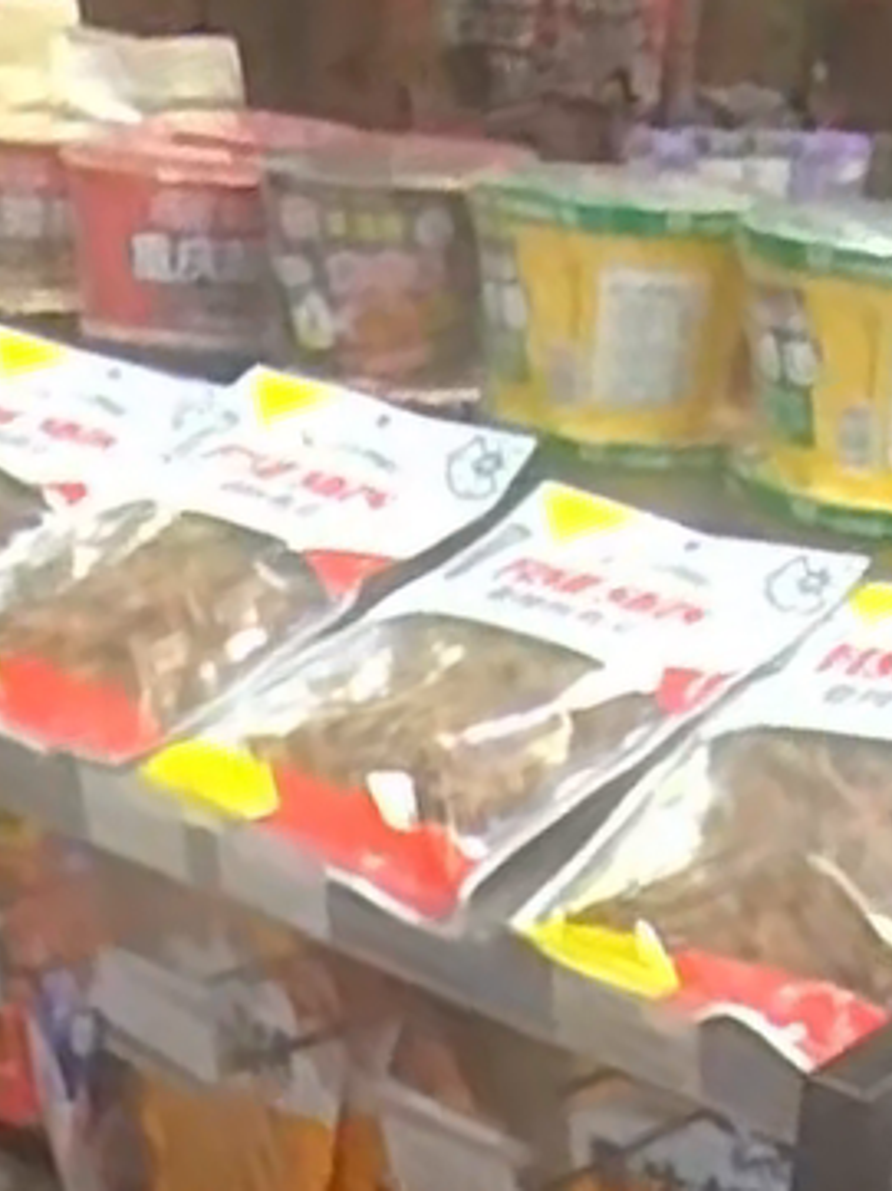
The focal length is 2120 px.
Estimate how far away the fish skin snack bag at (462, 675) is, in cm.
79.6
